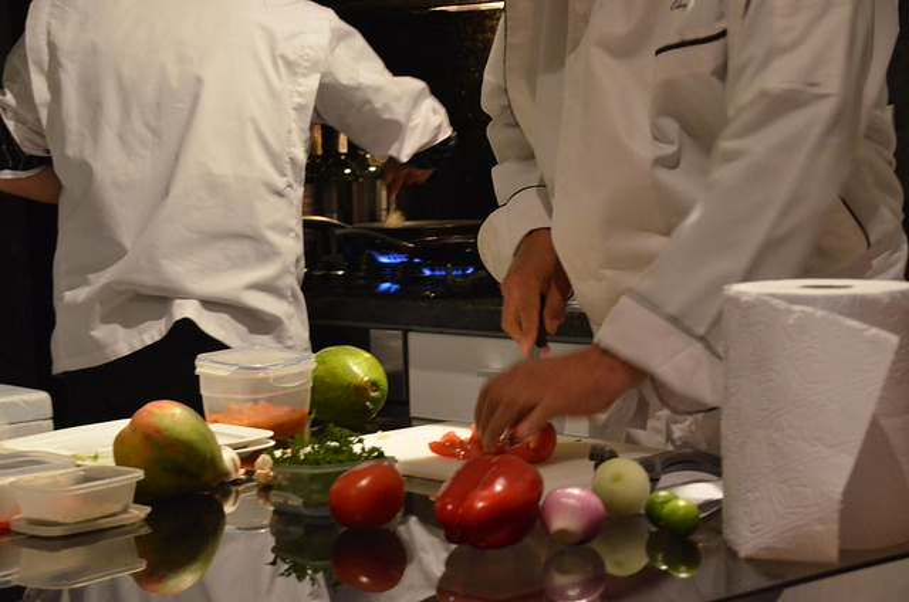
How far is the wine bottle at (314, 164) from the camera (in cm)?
328.7
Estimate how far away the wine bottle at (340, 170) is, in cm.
328.1
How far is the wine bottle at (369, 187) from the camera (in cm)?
330.5
